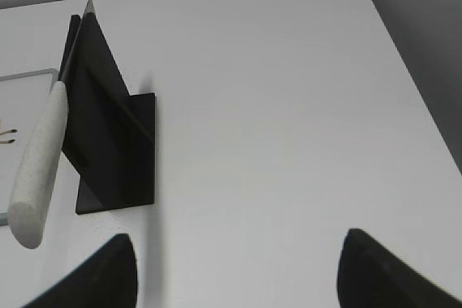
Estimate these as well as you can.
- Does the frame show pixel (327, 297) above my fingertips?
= no
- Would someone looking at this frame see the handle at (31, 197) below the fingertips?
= no
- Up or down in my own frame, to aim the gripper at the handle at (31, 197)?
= down
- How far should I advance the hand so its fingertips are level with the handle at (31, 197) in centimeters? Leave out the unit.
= 11.6
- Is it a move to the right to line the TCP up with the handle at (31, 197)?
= no
